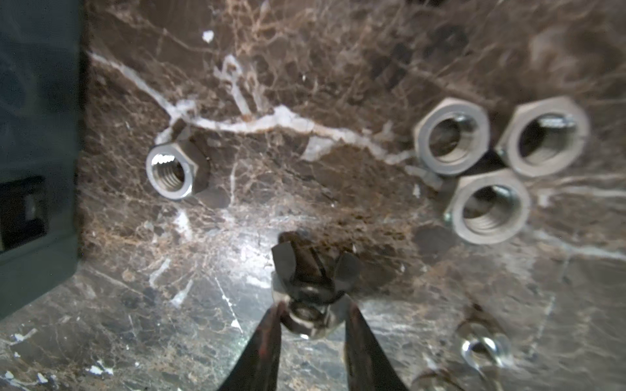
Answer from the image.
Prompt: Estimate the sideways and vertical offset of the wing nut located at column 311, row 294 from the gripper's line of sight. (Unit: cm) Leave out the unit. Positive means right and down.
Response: -0.1, -1.1

